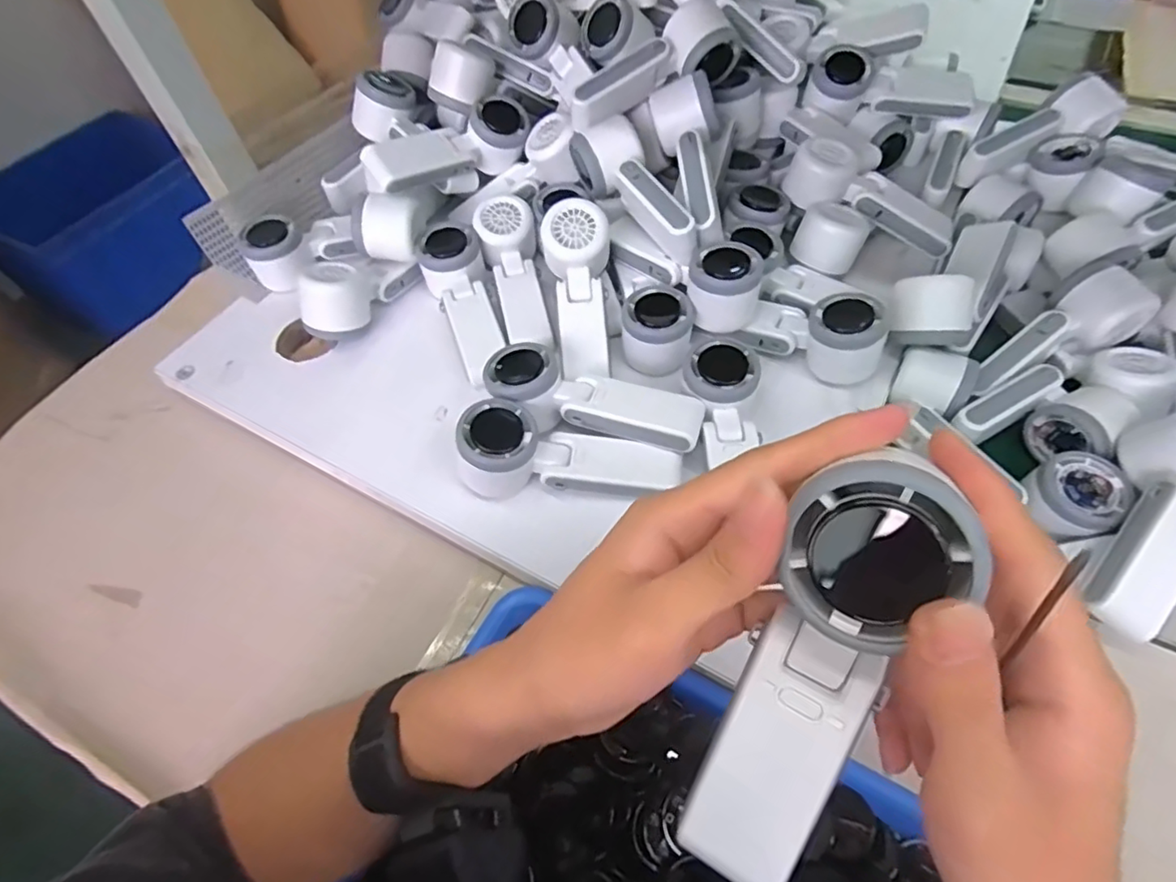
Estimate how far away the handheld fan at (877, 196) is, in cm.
56.2
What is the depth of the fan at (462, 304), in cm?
54.3
